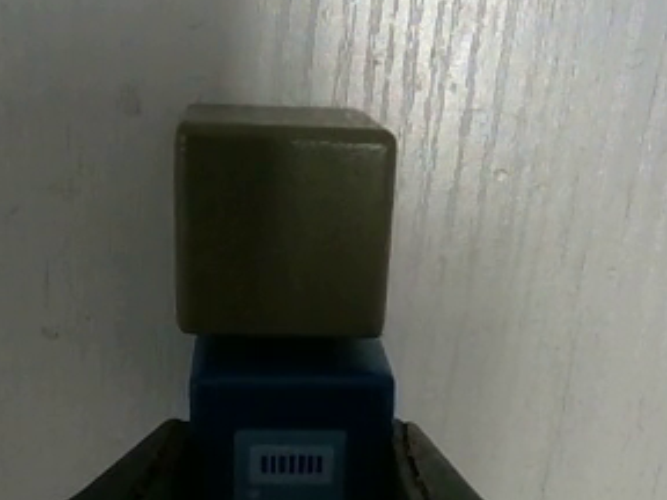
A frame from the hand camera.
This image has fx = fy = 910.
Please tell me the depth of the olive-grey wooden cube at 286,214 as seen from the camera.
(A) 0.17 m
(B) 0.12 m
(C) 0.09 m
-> B
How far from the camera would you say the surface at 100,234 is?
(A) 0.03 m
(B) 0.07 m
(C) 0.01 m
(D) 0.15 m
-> D
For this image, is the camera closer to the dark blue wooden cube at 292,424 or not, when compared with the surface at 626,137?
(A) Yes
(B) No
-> A
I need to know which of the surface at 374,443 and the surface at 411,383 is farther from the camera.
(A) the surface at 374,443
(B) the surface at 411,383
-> B
